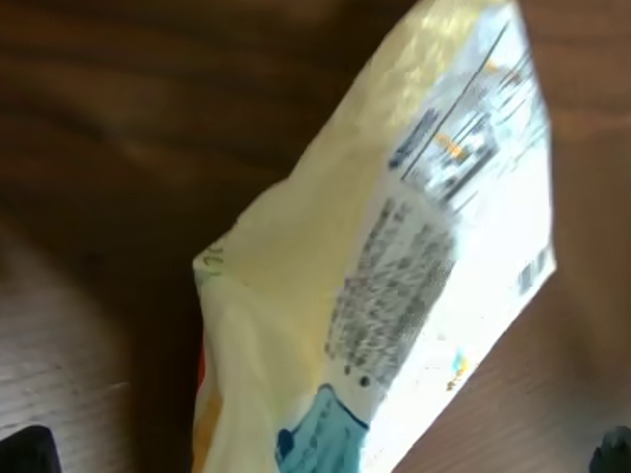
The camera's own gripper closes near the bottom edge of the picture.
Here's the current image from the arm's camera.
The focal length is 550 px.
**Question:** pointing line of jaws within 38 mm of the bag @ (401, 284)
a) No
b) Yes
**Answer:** b

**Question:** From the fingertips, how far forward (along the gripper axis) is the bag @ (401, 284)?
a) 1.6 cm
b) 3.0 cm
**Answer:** b

